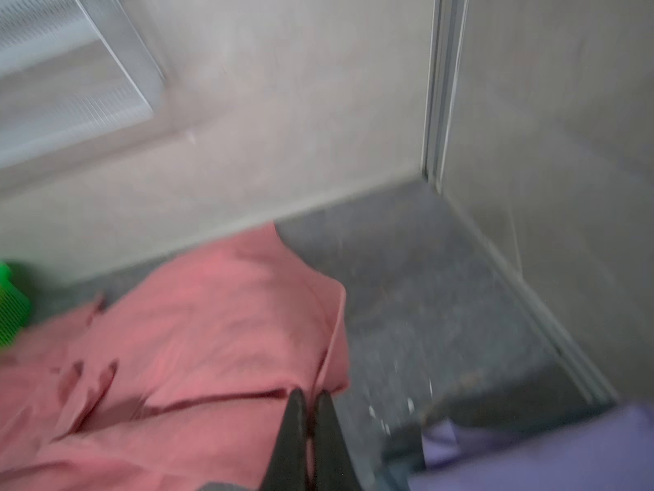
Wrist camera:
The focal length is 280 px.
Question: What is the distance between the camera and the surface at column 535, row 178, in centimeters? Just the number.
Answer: 38.9

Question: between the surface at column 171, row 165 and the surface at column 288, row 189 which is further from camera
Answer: surface at column 288, row 189

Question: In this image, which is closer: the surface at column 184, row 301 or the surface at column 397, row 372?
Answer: surface at column 397, row 372

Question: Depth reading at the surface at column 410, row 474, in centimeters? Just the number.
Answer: 26.0

